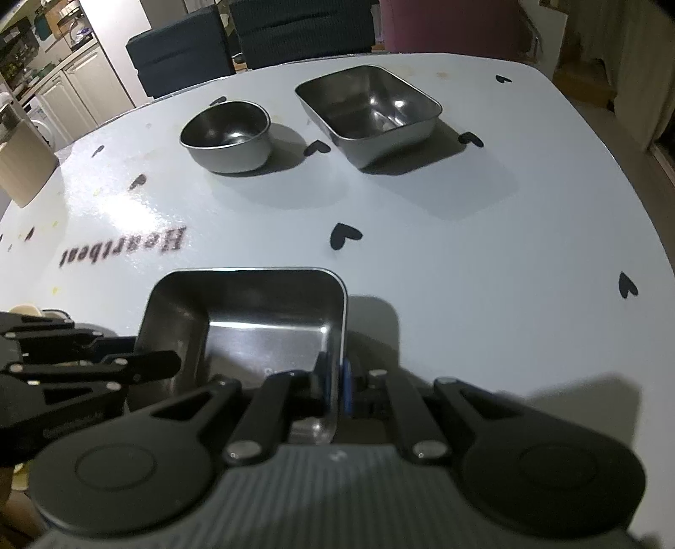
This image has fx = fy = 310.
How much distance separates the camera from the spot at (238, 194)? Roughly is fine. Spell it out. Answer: Two hundred sixty millimetres
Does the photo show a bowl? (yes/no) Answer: Yes
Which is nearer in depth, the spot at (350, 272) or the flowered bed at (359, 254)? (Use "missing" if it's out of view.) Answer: missing
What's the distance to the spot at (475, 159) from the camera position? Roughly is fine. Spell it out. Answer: Two hundred forty-nine millimetres
